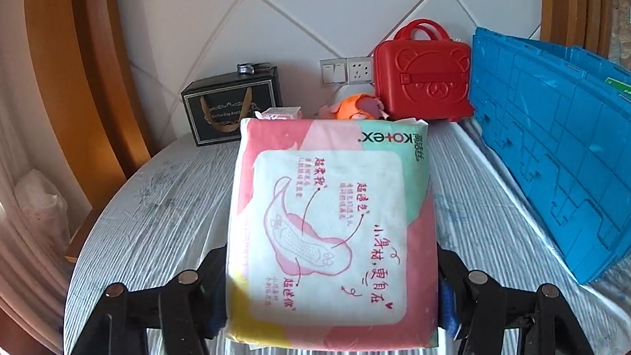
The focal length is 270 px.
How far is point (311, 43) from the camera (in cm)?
75.9
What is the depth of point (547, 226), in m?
0.37
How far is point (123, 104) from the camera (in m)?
0.65
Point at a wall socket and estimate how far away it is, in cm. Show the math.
Location: (346, 69)
Endpoints: (345, 58), (347, 85)
Apparent size = √((347 - 345)² + (85 - 58)²) = 27 px
Actual size ≈ 8.5 cm
Distance = focal length × actual size / apparent size = 270 × 8.5 / 27 = 85.0 cm
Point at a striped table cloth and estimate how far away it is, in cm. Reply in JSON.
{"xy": [164, 208], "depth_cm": 52.7}
